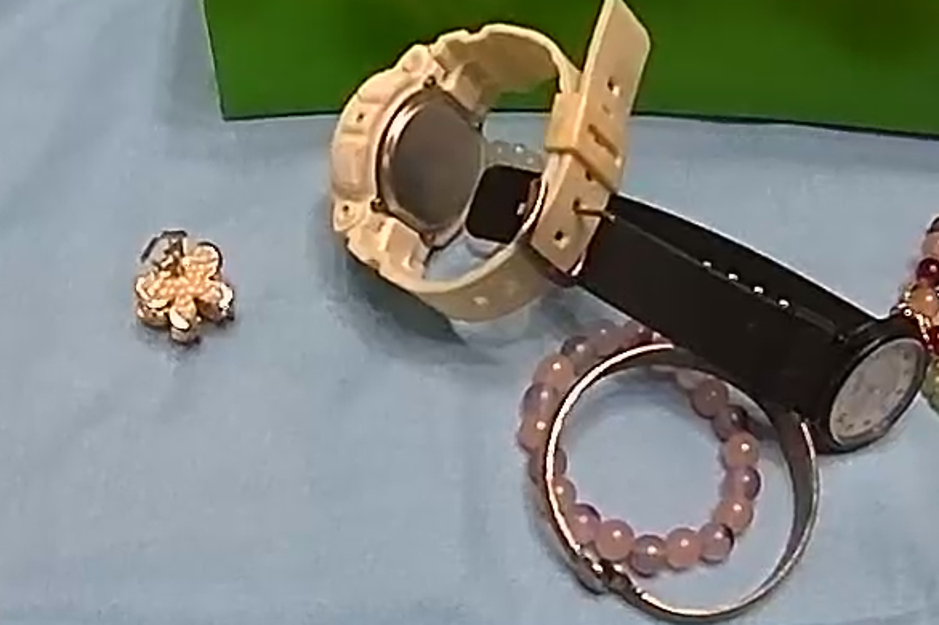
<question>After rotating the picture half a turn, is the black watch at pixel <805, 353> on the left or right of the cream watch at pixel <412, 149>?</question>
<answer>left</answer>
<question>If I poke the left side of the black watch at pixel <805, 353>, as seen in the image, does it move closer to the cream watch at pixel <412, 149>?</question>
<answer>no</answer>
